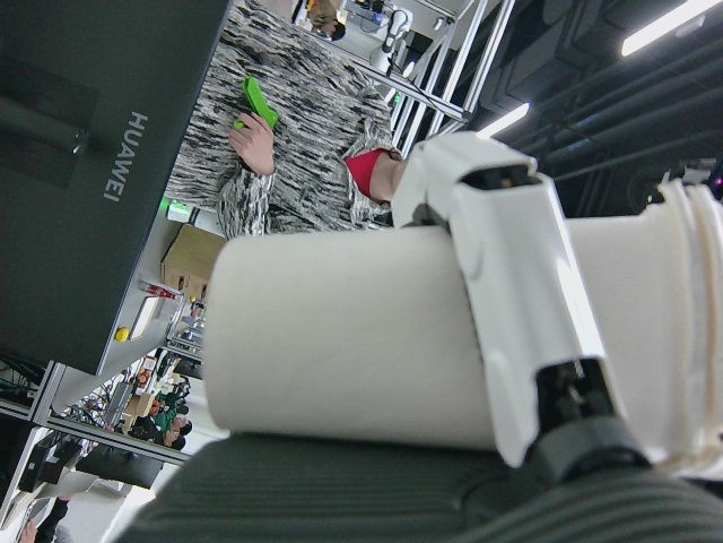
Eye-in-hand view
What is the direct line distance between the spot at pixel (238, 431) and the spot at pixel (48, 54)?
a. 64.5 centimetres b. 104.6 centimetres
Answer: a.
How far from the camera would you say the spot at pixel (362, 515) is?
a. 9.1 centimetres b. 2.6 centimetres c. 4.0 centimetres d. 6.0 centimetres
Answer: a.
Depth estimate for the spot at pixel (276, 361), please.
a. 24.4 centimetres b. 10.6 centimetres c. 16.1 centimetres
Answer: b.
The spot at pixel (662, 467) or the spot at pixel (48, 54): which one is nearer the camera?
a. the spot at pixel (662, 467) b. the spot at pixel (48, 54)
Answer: a.
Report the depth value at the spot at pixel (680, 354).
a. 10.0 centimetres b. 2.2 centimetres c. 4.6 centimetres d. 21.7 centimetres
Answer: a.
